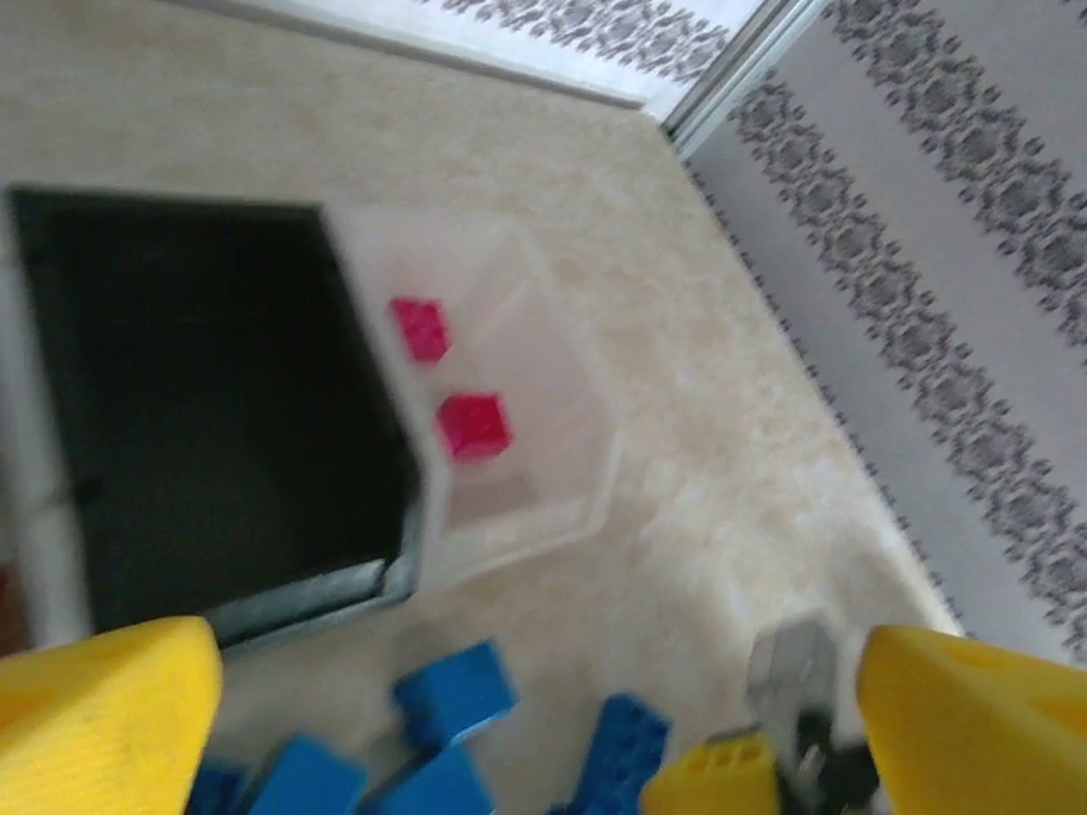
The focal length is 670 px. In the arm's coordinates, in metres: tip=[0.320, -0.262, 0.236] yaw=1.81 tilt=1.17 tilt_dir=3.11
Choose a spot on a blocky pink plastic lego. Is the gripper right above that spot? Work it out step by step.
Blocky pink plastic lego: pixel (473, 423)
Where the gripper would land: (225, 796)
Offset right in the image ≈ 0.079 m
Offset up in the image ≈ 0.185 m
Image right, in the arm's axes = (cos(yaw), sin(yaw)) = (cos(1.81), sin(1.81)) = (-0.237, 0.972)
Image up, in the arm's axes = (-sin(yaw), cos(yaw)) = (-0.972, -0.237)
Move = offset right × image right + offset up × image up = 0.079 × (-0.237, 0.972) + 0.185 × (-0.972, -0.237) = (-0.199, 0.033) m
Target = tip + move = (0.320, -0.262) + (-0.199, 0.033) = (0.121, -0.229) m
Length of the move = √((-0.199)² + 0.033²) = 0.202 m
Lined up (within 0.02 m)? 0.202 ≥ 0.02, so no
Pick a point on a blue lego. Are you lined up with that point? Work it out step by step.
Blue lego: pixel (450, 696)
Where the gripper would land: (225, 796)
Offset right in the image ≈ 0.078 m
Offset up in the image ≈ 0.042 m
Image right, in the arm's axes = (cos(yaw), sin(yaw)) = (cos(1.81), sin(1.81)) = (-0.237, 0.972)
Image up, in the arm's axes = (-sin(yaw), cos(yaw)) = (-0.972, -0.237)
Move = offset right × image right + offset up × image up = 0.078 × (-0.237, 0.972) + 0.042 × (-0.972, -0.237) = (-0.059, 0.066) m
Target = tip + move = (0.320, -0.262) + (-0.059, 0.066) = (0.261, -0.196) m
Length of the move = √((-0.059)² + 0.066²) = 0.089 m
Lined up (within 0.02 m)? 0.089 ≥ 0.02, so no
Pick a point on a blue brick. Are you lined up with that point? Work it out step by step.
Blue brick: pixel (447, 788)
Where the gripper would land: (225, 796)
Offset right in the image ≈ 0.080 m
Offset up in the image ≈ 0.007 m
Image right, in the arm's axes = (cos(yaw), sin(yaw)) = (cos(1.81), sin(1.81)) = (-0.237, 0.972)
Image up, in the arm's axes = (-sin(yaw), cos(yaw)) = (-0.972, -0.237)
Move = offset right × image right + offset up × image up = 0.080 × (-0.237, 0.972) + 0.007 × (-0.972, -0.237) = (-0.026, 0.076) m
Target = tip + move = (0.320, -0.262) + (-0.026, 0.076) = (0.294, -0.186) m
Length of the move = √((-0.026)² + 0.076²) = 0.080 m
Lined up (within 0.02 m)? 0.080 ≥ 0.02, so no
